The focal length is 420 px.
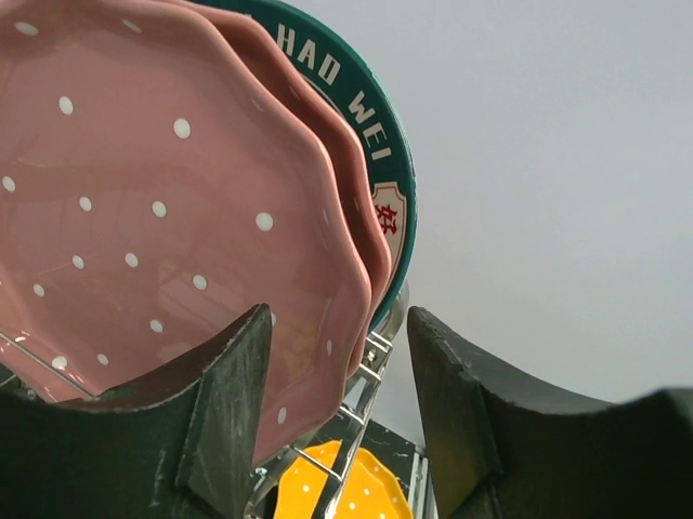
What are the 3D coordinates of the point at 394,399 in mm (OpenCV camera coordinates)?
(77, 225, 697)

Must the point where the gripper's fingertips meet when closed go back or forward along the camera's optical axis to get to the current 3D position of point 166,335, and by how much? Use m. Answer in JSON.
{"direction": "forward", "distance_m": 0.039}

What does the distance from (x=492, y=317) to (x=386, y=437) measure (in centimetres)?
26.6

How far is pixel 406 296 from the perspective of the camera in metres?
0.254

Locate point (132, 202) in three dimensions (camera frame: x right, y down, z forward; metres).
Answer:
(-0.086, -0.024, 0.167)

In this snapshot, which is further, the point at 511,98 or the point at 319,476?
the point at 319,476

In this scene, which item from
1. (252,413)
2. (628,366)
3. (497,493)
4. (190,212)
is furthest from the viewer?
(628,366)

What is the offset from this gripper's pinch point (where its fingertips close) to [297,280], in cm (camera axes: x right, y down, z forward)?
(-1.7, -1.3, 0.7)

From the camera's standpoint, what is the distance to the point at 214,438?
0.083m

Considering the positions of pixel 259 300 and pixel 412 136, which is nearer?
pixel 259 300

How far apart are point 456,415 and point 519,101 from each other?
1.426 ft

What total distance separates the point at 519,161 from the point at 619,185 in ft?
0.361

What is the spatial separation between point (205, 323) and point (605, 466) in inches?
6.36

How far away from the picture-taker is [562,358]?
0.581 m

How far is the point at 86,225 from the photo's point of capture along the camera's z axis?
0.178 m

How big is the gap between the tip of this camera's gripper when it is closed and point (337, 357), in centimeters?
1.8

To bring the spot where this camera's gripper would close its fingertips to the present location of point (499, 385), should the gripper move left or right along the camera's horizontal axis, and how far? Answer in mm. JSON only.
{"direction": "right", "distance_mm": 31}

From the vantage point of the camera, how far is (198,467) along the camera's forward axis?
0.074 meters

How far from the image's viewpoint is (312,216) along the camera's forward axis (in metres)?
0.143

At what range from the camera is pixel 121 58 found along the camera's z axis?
0.143 metres

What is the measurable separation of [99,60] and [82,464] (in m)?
0.148

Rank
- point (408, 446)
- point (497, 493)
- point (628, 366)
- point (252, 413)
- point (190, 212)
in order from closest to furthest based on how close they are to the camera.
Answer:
point (497, 493) → point (252, 413) → point (190, 212) → point (628, 366) → point (408, 446)

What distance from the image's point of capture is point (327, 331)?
158mm

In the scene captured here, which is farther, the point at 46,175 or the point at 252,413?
the point at 46,175

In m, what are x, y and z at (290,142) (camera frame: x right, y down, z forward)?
(-0.018, -0.038, 0.133)

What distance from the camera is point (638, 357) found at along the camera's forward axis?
1.807 feet

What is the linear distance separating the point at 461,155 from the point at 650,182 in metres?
0.200
